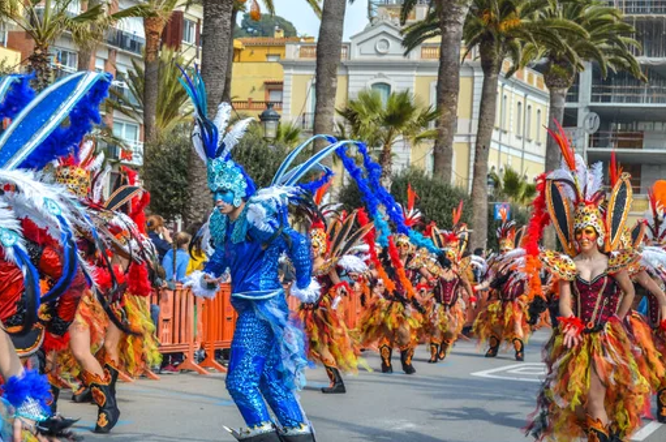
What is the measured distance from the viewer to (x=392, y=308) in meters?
15.8

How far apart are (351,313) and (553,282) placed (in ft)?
38.4

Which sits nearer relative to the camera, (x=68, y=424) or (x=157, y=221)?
(x=68, y=424)

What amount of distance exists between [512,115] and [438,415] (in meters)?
52.8

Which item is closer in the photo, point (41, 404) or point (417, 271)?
point (41, 404)

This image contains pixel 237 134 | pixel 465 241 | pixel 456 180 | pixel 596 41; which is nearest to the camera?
pixel 237 134

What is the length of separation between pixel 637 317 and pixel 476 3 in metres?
24.3

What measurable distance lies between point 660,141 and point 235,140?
69656mm

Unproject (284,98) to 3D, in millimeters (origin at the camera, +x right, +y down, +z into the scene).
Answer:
(-2509, -6373, 62918)

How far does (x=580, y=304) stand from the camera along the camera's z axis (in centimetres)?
907

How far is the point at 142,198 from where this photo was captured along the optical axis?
1117 centimetres

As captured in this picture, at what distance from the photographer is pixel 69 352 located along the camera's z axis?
33.7 ft

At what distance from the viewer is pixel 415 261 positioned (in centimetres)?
1749

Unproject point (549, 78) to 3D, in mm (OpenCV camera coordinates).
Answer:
(7396, -4857, 41437)

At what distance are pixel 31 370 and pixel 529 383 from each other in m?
11.8

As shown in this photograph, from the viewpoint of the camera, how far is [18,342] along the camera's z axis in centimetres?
620

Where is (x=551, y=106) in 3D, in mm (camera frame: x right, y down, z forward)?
(7582, -3971, 41966)

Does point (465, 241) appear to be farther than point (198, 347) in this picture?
Yes

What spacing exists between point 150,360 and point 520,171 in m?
54.8

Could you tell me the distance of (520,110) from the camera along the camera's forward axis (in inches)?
2552

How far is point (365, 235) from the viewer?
12.5 meters

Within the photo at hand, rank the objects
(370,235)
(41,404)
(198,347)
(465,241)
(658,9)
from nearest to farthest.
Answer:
1. (41,404)
2. (370,235)
3. (198,347)
4. (465,241)
5. (658,9)

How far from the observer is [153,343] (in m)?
11.5
